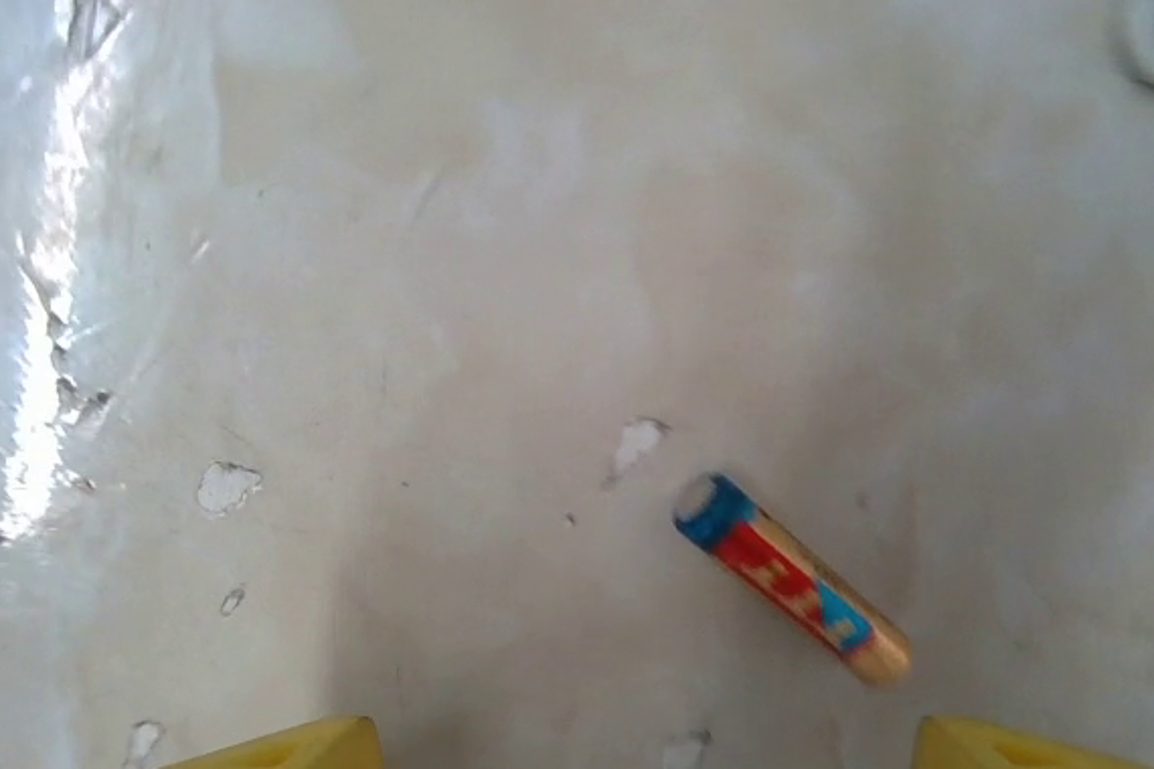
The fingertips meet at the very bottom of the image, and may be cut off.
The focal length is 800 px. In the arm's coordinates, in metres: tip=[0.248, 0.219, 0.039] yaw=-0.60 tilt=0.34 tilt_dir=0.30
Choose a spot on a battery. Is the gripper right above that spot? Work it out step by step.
Battery: pixel (717, 515)
Spot straight below the gripper: (608, 661)
Offset right in the picture ≈ 0.015 m
Offset up in the picture ≈ 0.024 m
Picture right, in the arm's axes = (cos(yaw), sin(yaw)) = (cos(-0.60), sin(-0.60)) = (0.825, -0.565)
Picture up, in the arm's axes = (-sin(yaw), cos(yaw)) = (0.565, 0.825)
Move = offset right * picture right + offset up * picture up = 0.015 * (0.825, -0.565) + 0.024 * (0.565, 0.825) = (0.026, 0.011) m
Target = tip + move = (0.248, 0.219) + (0.026, 0.011) = (0.274, 0.230) m
Distance to move = sqrt(0.026^2 + 0.011^2) = 0.028 m
Lined up (within 0.02 m)? 0.028 >= 0.02, so no
